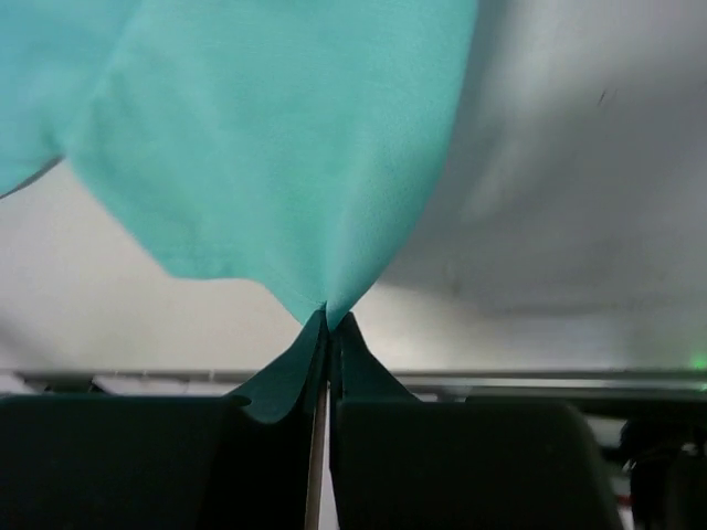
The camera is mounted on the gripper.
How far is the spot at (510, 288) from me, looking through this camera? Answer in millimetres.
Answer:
Close to 156 mm.
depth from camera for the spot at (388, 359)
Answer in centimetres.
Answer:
Maybe 22.0 cm.
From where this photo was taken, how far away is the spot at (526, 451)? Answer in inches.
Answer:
1.2 in.
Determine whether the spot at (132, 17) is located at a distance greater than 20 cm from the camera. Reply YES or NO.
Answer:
NO
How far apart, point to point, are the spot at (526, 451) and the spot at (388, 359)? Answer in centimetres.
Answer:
Around 19.1 cm.
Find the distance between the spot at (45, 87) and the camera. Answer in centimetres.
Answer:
Its depth is about 17.0 cm.
